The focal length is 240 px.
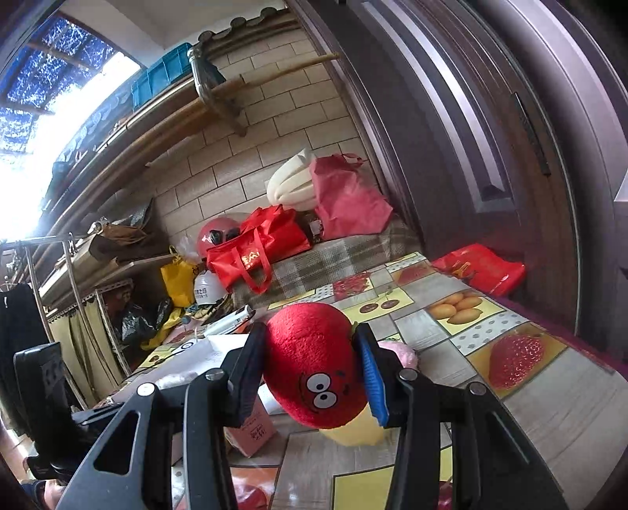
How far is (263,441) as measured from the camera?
8.08 inches

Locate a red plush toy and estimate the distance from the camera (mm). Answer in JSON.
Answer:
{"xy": [314, 361], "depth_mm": 92}

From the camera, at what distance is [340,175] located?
33.13 inches

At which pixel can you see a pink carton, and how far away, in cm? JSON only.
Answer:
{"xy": [253, 430], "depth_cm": 20.2}

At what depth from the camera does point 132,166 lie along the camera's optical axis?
2.937ft

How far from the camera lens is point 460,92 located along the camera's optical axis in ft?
1.512

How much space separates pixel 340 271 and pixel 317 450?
27.54 inches

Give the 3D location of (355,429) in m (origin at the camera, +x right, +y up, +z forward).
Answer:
(0.044, -0.163, 0.198)

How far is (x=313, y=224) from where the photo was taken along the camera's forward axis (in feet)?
3.379

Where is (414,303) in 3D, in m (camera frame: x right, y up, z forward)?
(0.192, -0.071, 0.423)

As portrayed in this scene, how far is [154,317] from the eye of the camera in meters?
1.025

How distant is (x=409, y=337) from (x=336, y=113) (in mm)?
1204

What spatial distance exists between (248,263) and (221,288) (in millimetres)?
263

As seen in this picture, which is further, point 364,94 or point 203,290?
point 203,290

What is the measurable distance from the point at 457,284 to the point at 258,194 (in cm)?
104.9

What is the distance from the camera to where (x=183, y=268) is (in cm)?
106.2

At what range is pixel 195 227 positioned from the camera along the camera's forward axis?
1244 millimetres

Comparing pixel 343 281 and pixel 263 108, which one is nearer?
pixel 343 281

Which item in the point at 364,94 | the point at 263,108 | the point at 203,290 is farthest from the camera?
the point at 263,108
